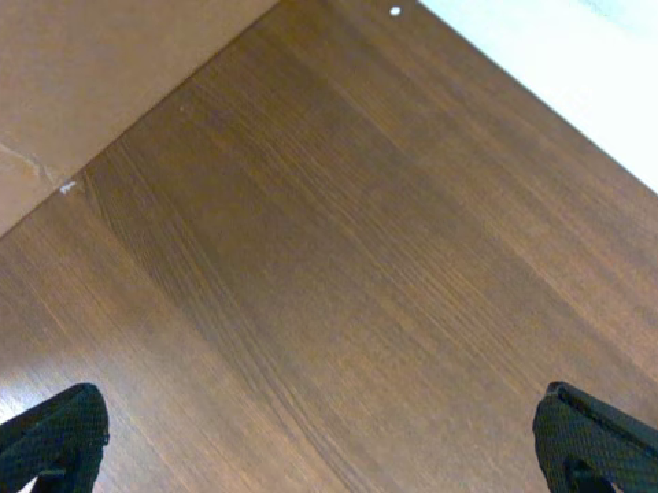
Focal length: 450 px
Prompt: How far back from the lens is the point at (128, 91), in cm? Round it.
Response: 47 cm

Prompt: Tell me the distance from the camera to the point at (654, 254). Give it in cm. Round it.
Response: 43 cm

Prompt: Find the distance between the point at (503, 189) and the camera. Give it in cm. Round it.
Response: 45 cm

Prompt: The point at (88, 201): more than 100 cm from the lens or not? (yes/no)
Response: No

Prompt: The point at (82, 380) is how far from the camera, in cm? Round it.
Response: 43 cm

